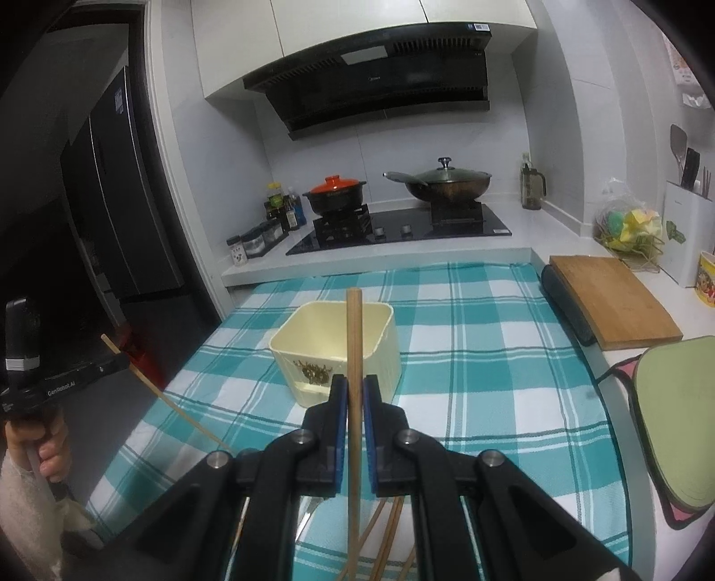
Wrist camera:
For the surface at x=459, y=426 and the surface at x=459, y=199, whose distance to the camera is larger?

Looks like the surface at x=459, y=199.

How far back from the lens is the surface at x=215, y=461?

Roughly 6.3 centimetres from the viewpoint.

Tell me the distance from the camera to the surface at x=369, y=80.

78.1 centimetres or so.

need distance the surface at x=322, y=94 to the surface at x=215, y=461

I get 120.3 centimetres.

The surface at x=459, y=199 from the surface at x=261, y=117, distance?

They're about 106.1 centimetres apart.

